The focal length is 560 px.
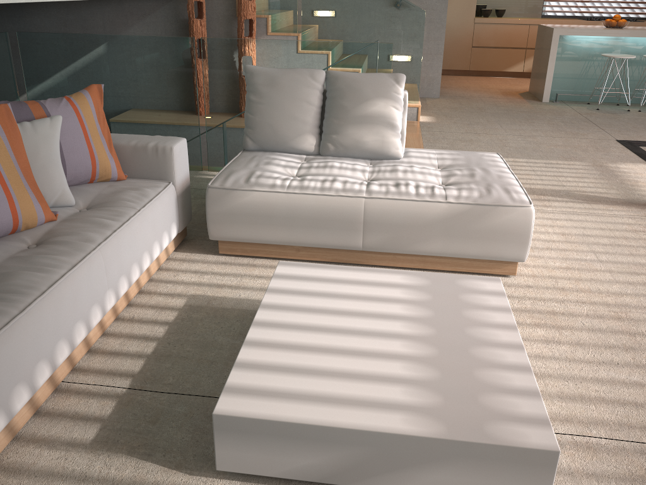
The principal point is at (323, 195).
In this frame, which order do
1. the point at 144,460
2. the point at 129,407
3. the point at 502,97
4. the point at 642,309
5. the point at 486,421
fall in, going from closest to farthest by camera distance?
the point at 486,421 → the point at 144,460 → the point at 129,407 → the point at 642,309 → the point at 502,97

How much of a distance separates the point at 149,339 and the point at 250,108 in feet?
5.01

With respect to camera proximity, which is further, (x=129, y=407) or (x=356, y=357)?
(x=129, y=407)

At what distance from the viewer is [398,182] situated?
110 inches

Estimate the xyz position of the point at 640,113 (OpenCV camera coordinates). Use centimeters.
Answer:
(369, -95, 648)

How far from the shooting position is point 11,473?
5.26ft

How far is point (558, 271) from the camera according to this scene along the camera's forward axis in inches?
111

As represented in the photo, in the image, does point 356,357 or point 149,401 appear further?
point 149,401

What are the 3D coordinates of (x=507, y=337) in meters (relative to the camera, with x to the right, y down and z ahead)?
(0.61, 0.47, 1.84)

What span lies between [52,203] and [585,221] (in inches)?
117

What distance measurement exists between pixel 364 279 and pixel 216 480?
0.91 m

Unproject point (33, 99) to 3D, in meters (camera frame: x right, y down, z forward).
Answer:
(-2.18, -0.72, 4.19)

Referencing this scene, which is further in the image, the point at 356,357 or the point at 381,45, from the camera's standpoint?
the point at 381,45

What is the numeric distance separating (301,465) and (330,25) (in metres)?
4.94

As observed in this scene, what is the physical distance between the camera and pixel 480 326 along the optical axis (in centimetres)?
190

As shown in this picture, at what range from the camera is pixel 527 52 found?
8.79 metres

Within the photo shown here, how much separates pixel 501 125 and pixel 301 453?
16.1 ft

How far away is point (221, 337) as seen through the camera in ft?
7.34

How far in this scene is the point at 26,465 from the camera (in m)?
1.63

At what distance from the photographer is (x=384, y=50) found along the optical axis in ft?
12.3

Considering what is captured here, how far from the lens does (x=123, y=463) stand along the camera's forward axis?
164 cm

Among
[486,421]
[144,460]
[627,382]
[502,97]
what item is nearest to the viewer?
[486,421]

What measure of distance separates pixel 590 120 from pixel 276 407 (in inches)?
224
